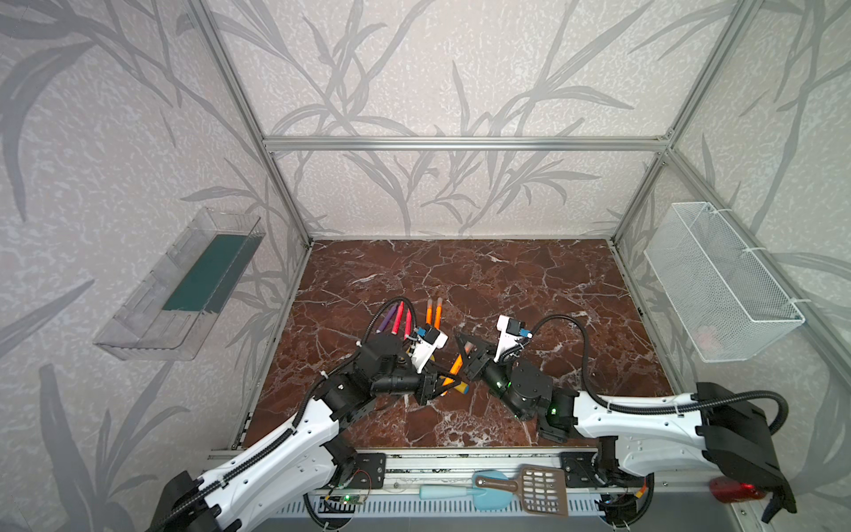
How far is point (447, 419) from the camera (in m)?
0.828
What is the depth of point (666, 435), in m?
0.476
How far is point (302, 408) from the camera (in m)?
0.522
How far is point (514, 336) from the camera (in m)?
0.632
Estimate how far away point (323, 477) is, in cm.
61.3
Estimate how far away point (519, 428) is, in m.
0.815
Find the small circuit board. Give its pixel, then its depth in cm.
(347, 499), 71.8 cm
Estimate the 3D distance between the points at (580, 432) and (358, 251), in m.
0.917
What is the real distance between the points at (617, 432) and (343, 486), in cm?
58.3
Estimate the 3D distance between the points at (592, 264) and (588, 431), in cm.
73.8
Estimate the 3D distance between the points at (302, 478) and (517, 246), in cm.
94.5
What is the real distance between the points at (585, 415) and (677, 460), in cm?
16.1
